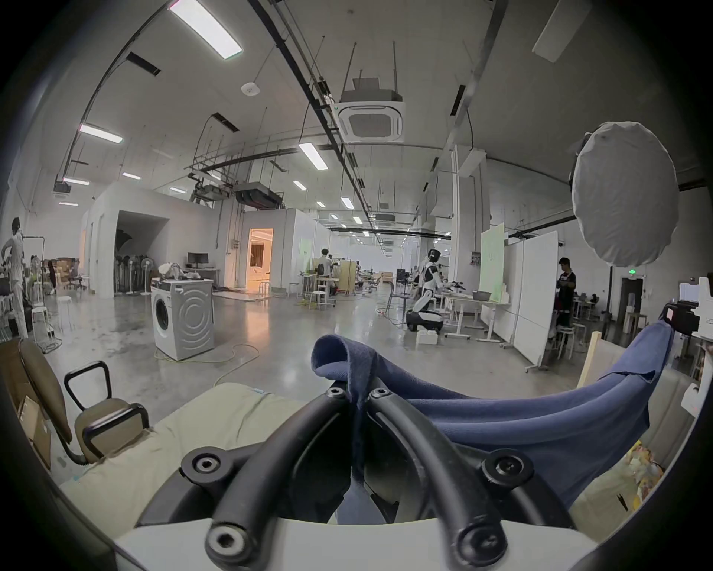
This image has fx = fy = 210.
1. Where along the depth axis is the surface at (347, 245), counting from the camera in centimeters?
709
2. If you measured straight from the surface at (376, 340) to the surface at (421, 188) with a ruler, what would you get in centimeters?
630
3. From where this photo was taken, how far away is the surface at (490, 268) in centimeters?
354
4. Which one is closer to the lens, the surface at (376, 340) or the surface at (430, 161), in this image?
surface at (376, 340)
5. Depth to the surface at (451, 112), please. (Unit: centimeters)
362
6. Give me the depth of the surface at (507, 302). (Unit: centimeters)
301
